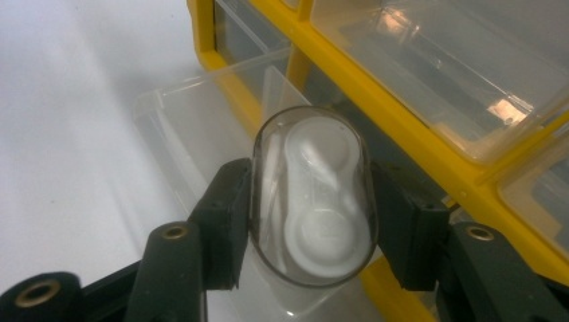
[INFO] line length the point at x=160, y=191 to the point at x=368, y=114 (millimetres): 163
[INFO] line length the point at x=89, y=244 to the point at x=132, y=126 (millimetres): 104
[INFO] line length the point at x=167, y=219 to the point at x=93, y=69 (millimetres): 184
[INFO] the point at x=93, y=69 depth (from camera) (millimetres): 284
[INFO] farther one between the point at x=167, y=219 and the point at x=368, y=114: point at x=167, y=219
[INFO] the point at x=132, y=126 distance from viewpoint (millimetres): 251
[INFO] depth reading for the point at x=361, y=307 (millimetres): 195
